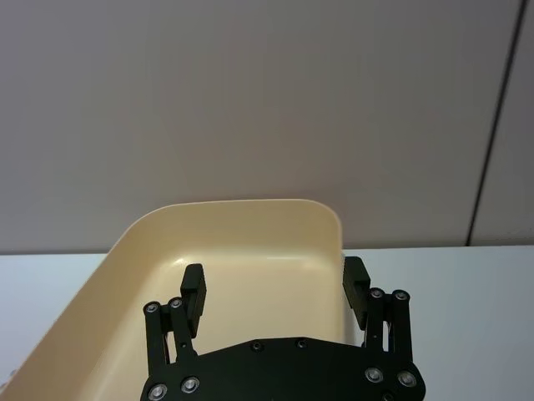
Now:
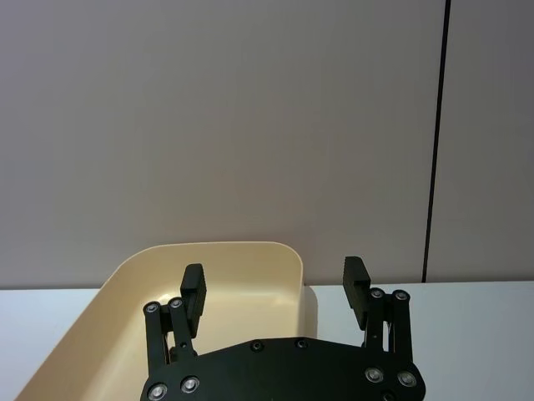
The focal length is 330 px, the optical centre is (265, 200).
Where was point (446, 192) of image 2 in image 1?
[512, 138]
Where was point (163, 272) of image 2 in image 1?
[178, 235]
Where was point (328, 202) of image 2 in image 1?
[371, 152]
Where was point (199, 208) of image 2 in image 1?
[221, 160]
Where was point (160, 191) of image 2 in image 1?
[176, 140]
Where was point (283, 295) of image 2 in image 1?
[316, 259]
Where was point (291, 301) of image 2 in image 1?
[325, 266]
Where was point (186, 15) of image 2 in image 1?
out of view
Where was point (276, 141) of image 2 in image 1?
[317, 75]
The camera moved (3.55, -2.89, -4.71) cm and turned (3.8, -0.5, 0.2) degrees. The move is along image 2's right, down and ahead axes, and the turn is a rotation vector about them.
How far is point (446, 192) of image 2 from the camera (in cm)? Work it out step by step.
In image 1: (512, 138)
Lens distortion: small
With the camera's turn undone = (512, 138) rotated by (-3.8, 0.5, -0.2) degrees = (514, 159)
Parallax in x = 514 - 446 = 68 px
Pixels from centre = 514 - 265 = 249 px
Depth = (focal length * move right - pixels from centre * move ahead) / parallax = (330 * 3.55 - 249 * (-4.71)) / 68 = (1171.5 - (-1172.79)) / 68 = 2344.29 / 68 = 34.5 cm
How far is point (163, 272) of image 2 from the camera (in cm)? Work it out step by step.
In image 1: (178, 235)
Lens distortion: small
With the camera's turn undone = (178, 235) rotated by (-3.8, 0.5, -0.2) degrees = (180, 258)
Parallax in x = 180 - 163 = 17 px
Pixels from centre = 180 - 265 = -85 px
Depth = (focal length * move right - pixels from centre * move ahead) / parallax = (330 * 3.55 - (-85) * (-4.71)) / 17 = (1171.5 - 400.35) / 17 = 771.15 / 17 = 45.4 cm
